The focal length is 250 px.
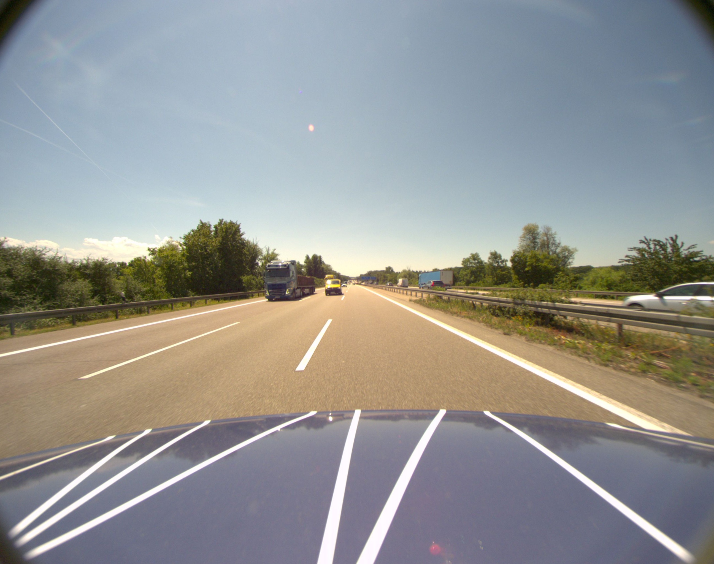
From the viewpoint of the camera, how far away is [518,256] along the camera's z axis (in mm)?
40450

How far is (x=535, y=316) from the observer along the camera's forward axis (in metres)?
7.42

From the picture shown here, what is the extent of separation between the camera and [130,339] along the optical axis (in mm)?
8207

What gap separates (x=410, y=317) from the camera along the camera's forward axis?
11.3 meters

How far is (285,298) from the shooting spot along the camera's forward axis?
913 inches

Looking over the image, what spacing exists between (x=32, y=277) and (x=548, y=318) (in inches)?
854

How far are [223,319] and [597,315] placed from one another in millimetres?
13715

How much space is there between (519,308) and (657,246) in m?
34.3

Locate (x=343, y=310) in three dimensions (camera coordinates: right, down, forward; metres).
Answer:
(-0.89, 1.46, 14.42)

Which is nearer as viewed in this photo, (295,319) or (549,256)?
(295,319)

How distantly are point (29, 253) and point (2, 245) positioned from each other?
96 centimetres

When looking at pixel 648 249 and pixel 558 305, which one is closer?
pixel 558 305

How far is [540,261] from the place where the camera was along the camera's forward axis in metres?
38.4

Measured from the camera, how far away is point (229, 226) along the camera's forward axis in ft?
97.5

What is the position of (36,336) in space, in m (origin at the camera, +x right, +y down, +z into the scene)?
(-11.70, 1.89, 9.11)

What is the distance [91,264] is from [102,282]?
1.24m

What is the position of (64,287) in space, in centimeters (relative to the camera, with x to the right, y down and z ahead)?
(-1611, 12, 1375)

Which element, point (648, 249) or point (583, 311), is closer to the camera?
point (583, 311)

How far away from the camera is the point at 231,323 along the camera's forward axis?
35.8 ft

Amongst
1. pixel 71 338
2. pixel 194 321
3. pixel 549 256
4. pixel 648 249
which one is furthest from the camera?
pixel 549 256

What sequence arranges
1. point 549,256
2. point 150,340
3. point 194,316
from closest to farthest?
point 150,340 → point 194,316 → point 549,256

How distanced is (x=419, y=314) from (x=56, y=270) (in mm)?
18859

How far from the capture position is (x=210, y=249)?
28134 mm
